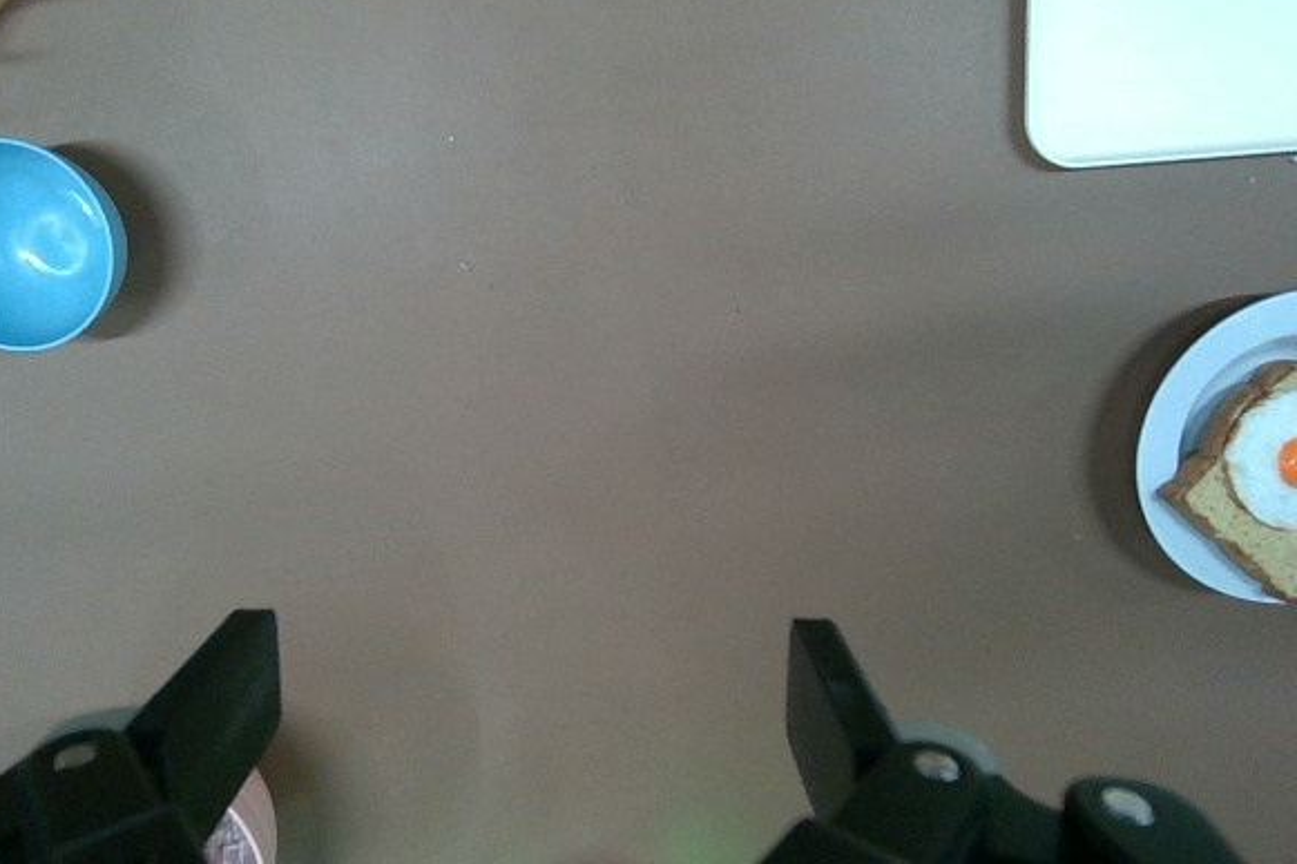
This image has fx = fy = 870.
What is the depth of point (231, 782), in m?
0.132
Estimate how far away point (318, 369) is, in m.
0.612
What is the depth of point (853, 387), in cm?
60.7
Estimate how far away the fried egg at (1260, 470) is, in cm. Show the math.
True span ≈ 7.7 cm
Edge pixels: (1260, 402), (1260, 519)
Apparent span = 519 - 402 = 117 px
Distance from the camera = focal length · true span / apparent span = 870 · 7.7 / 117 = 57.3 cm
